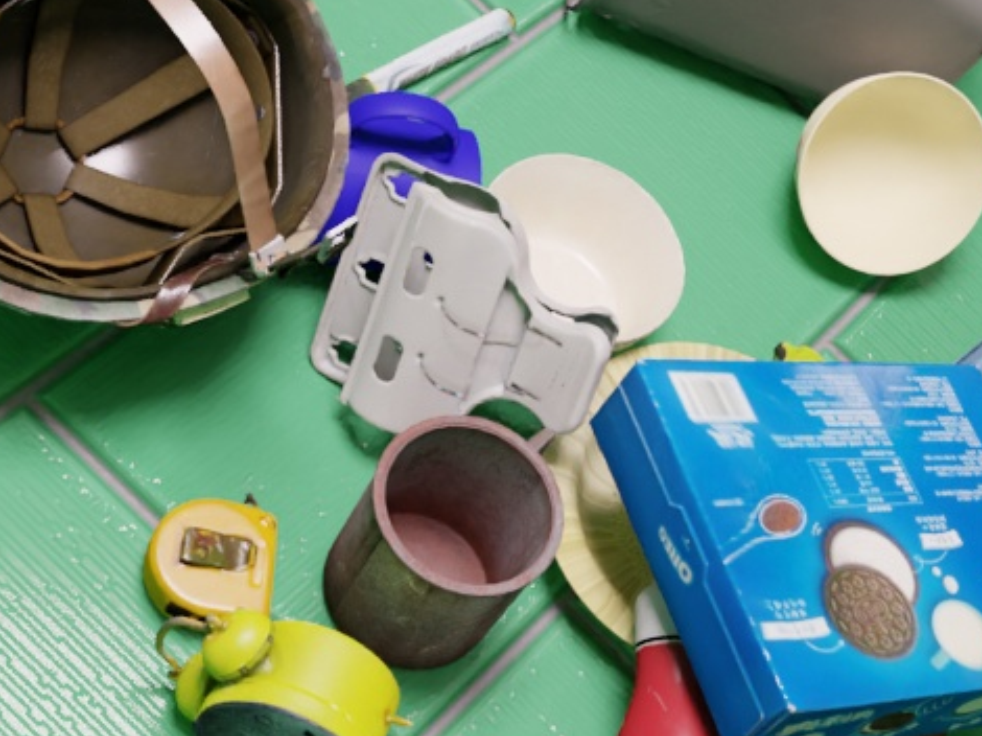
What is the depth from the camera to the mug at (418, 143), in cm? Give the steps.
Opposite edges: (316, 257), (473, 132)
Real size parallel to the image plane ~ 10.2 cm
Size in pixels = sqrt((473 - 316)**2 + (257 - 132)**2) = 201 px
Focal length ~ 1920 px
Distance from the camera = focal length * real size / size in pixels = 1920 * 10.2 / 201 = 97.4 cm
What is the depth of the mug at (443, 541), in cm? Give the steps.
Opposite edges: (517, 434), (366, 647)
Real size parallel to the image plane ~ 12.5 cm
Size in pixels = sqrt((517 - 366)**2 + (647 - 434)**2) = 261 px
Distance from the camera = focal length * real size / size in pixels = 1920 * 12.5 / 261 = 92.0 cm
